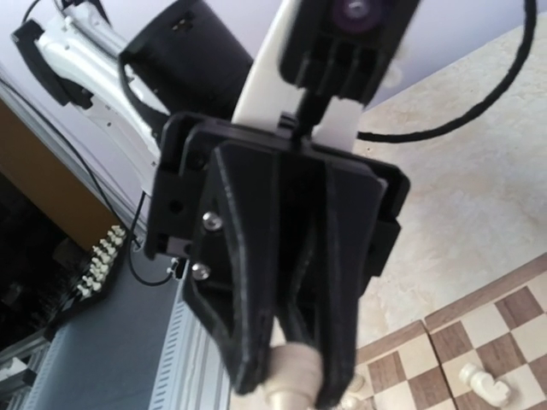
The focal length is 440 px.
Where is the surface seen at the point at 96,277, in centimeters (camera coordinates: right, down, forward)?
(-36.9, 15.3, 88.5)

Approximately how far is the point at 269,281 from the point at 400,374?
26.8 centimetres

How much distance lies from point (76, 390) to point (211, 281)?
25.33 inches

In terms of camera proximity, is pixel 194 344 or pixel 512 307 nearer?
pixel 512 307

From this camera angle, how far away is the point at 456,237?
1.406 ft

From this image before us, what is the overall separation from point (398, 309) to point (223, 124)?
311 mm

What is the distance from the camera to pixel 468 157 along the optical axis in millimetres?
504

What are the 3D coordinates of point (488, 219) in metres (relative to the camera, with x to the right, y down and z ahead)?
(0.225, 0.014, 0.420)

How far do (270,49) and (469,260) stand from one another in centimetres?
32.8

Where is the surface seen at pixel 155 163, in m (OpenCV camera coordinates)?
(-0.143, -0.052, 0.538)

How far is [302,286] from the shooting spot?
0.155 metres

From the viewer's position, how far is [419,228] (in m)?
0.473

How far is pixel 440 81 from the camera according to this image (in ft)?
2.225

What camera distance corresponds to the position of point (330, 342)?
0.107 meters

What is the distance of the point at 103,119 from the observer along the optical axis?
472 mm

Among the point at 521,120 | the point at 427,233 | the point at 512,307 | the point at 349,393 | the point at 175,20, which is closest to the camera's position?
the point at 175,20

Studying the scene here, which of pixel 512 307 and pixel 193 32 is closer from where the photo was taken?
pixel 193 32

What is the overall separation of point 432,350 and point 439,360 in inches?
0.40

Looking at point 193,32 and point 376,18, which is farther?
point 193,32

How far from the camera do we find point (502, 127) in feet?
1.652

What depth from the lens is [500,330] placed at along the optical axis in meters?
0.302

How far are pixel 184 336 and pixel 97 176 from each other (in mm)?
448

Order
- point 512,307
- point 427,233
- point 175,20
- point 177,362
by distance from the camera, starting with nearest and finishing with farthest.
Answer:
point 175,20 < point 512,307 < point 427,233 < point 177,362
